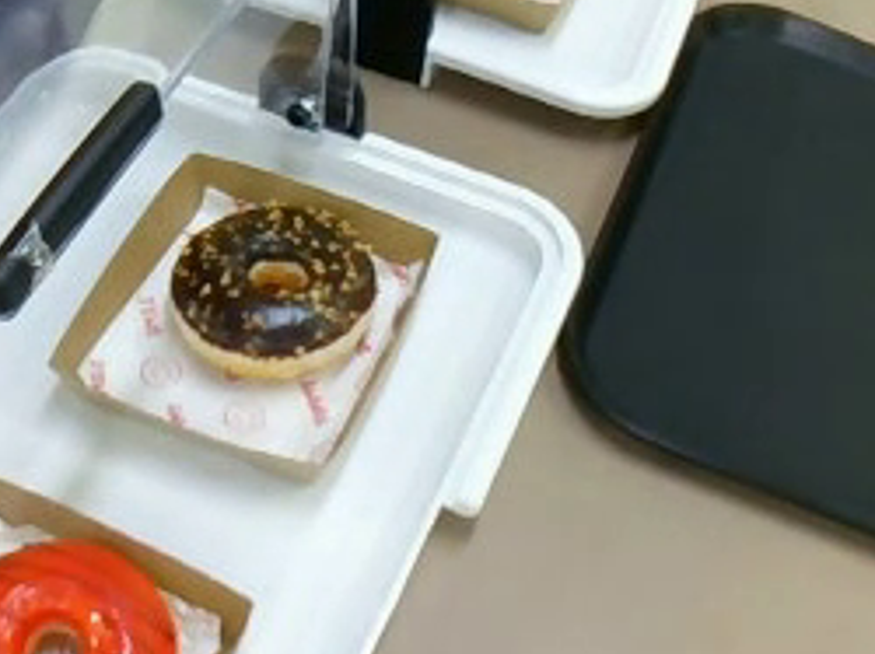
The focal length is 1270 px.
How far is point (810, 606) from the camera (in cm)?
51.7
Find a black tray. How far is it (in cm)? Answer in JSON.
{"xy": [827, 309], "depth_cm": 61.4}
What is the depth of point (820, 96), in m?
0.709
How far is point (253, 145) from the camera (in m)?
0.648
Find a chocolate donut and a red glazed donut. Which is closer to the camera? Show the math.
Chocolate donut: at (274, 285), depth ≈ 57.4 cm
Red glazed donut: at (71, 592), depth ≈ 47.3 cm
Compare the depths: 47.3 < 57.4
Answer: red glazed donut
